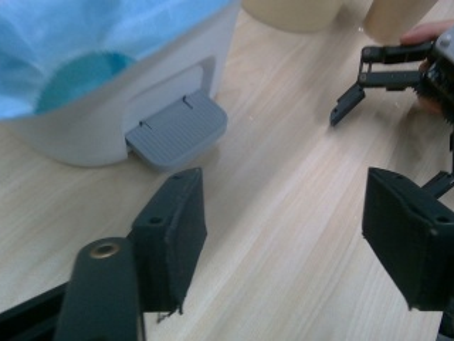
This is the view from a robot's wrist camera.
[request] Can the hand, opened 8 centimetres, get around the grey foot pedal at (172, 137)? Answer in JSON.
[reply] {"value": true}
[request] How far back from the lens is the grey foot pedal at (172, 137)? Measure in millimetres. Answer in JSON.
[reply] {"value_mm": 212}
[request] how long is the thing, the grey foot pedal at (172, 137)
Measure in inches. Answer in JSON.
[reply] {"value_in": 2.6}
